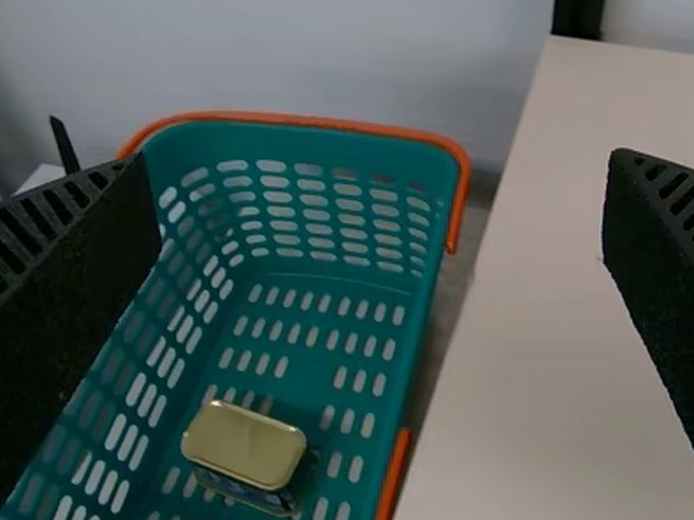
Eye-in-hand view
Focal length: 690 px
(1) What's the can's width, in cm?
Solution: Around 6.3 centimeters
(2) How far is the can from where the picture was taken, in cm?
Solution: Around 50.2 centimeters
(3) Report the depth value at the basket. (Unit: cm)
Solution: Around 66.3 centimeters
